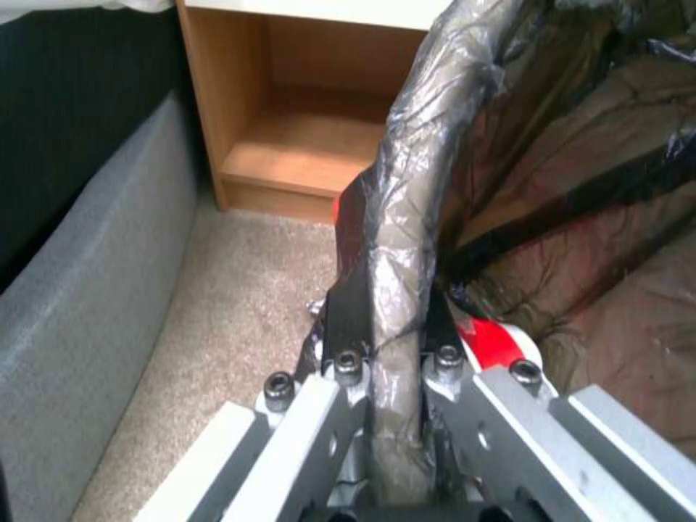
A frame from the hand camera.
Q1. Has pixel 294,249 got more than 30 centimetres of space between it and the camera?
A1. Yes

Q2. depth of pixel 151,250
Give it in centimetres.
A2. 48.3 centimetres

Q3. Work out how far pixel 52,398 is from pixel 309,172. Give it in centimetres.
A3. 42.9 centimetres

Q4. Work out how far pixel 74,80 is from the camera's viewpoint. Give it in centimetres.
A4. 36.2 centimetres

Q5. Please verify whether the lens is less than 20 centimetres from pixel 47,306.
A5. No

Q6. Compared with pixel 309,172, is pixel 52,398 farther from the camera?
A6. No

Q7. What's the camera depth reading for pixel 274,88? Give it in centimetres.
A7. 79.5 centimetres

